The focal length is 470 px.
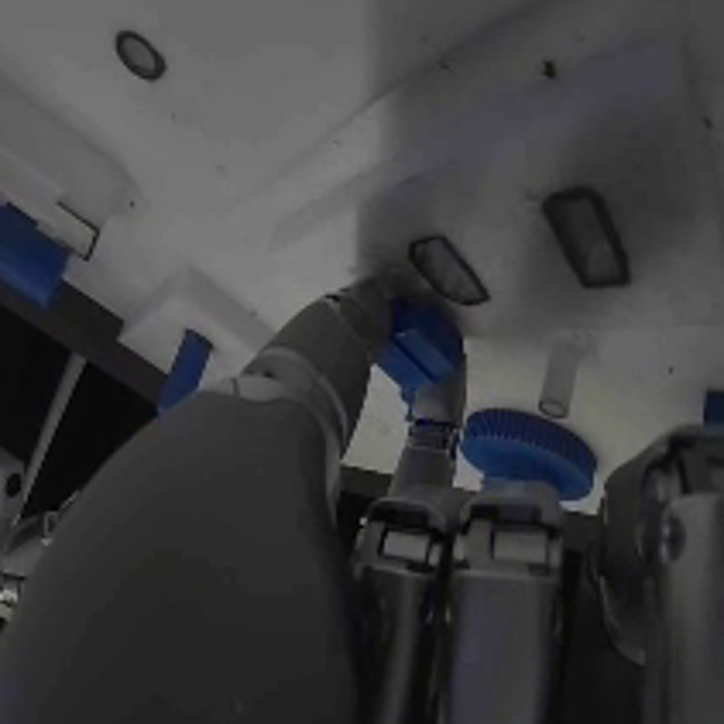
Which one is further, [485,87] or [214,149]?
[214,149]

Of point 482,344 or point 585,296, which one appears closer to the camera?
point 585,296

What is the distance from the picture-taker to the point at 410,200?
0.10 m

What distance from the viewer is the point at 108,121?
112 mm

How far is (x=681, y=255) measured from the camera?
7.5 cm

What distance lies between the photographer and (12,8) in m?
0.08

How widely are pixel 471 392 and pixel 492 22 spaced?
0.416ft

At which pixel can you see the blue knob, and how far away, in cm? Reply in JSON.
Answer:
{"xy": [519, 451], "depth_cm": 17.3}

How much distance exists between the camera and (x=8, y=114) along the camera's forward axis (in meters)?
0.11

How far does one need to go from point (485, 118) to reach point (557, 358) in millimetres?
72

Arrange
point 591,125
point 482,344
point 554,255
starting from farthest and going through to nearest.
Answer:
point 482,344 → point 554,255 → point 591,125

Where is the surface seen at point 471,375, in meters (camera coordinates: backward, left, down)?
(-0.162, -0.038, 0.003)

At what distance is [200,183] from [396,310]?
6.2 centimetres

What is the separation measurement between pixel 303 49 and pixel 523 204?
0.04 meters

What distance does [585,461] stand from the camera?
0.16m

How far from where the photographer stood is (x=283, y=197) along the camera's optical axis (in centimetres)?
11.6

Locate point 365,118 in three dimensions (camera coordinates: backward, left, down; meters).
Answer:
(-0.085, -0.001, -0.037)

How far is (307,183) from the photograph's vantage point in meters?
0.11
